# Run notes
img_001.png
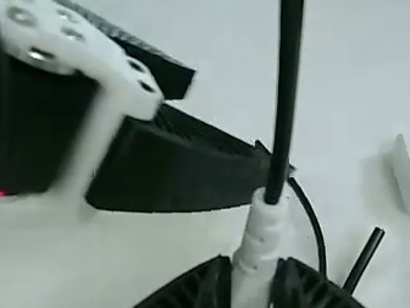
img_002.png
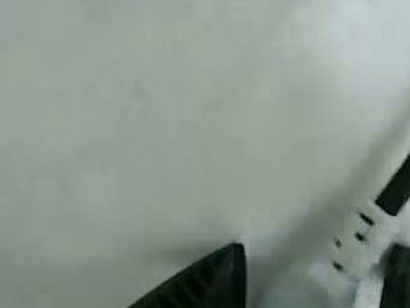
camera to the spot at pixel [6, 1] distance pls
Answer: 11.4 cm
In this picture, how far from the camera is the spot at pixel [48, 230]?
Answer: 13.3 cm
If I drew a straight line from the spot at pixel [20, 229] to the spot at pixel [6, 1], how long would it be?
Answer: 5.1 cm
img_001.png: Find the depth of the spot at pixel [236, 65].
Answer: 37.1 cm
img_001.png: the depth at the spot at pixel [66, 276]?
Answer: 26.0 cm
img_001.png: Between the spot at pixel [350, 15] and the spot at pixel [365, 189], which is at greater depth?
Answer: the spot at pixel [350, 15]
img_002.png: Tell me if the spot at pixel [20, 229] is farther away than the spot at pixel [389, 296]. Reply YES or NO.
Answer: YES
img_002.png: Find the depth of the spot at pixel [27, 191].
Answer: 13.0 cm
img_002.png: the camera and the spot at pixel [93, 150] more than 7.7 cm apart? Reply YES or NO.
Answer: YES
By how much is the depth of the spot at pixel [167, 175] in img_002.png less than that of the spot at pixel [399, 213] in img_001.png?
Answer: 14.9 cm
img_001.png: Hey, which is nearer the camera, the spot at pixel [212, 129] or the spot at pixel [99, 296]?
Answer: the spot at pixel [212, 129]
